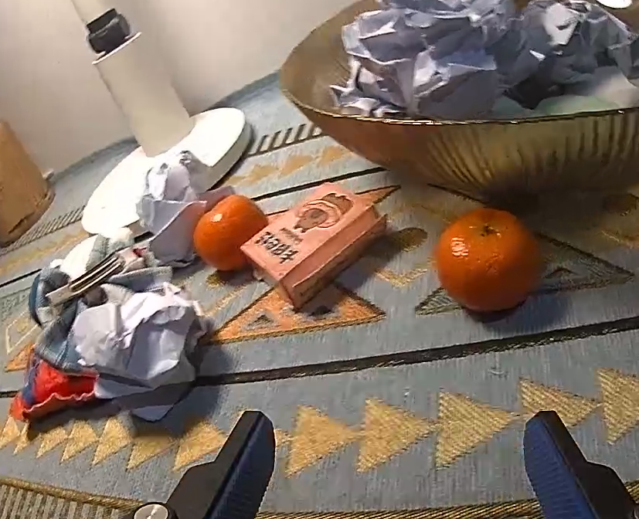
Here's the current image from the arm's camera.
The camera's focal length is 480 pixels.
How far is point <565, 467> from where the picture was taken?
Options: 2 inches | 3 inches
3 inches
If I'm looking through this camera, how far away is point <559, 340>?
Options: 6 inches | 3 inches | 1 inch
6 inches
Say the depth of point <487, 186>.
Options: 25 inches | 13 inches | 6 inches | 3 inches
6 inches
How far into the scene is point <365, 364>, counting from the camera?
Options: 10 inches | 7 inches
7 inches
